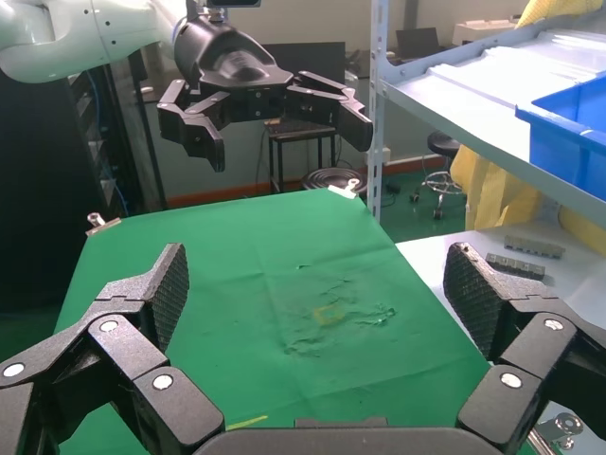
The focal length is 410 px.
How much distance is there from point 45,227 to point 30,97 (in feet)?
1.701

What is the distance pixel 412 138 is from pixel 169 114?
239.1cm

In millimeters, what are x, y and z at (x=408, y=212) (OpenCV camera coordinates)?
(555, -77, 2195)

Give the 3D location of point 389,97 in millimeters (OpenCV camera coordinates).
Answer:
(142, -214, 684)

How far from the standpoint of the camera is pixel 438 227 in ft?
6.806

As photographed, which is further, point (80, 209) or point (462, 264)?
point (80, 209)

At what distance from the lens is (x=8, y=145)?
1457 millimetres

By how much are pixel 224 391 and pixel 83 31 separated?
17.92 inches

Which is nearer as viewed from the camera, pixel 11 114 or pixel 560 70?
pixel 560 70

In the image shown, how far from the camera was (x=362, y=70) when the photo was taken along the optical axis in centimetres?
222.6

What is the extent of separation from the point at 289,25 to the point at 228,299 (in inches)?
73.00

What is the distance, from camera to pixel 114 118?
1994 mm

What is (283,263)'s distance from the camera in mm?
714

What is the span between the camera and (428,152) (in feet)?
8.408

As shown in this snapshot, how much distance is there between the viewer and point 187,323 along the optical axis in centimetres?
60.7

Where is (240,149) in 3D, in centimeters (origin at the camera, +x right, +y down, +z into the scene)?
(-35.4, -43.6, 230.7)

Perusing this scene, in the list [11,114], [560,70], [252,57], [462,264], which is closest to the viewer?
[462,264]

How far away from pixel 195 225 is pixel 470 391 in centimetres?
57.7

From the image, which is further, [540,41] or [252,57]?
[540,41]

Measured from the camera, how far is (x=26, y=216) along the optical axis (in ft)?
5.230

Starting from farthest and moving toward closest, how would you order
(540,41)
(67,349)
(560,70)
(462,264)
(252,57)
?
(540,41) → (560,70) → (252,57) → (462,264) → (67,349)

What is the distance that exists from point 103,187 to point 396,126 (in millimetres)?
1619

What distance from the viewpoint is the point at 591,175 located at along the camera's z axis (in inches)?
13.21
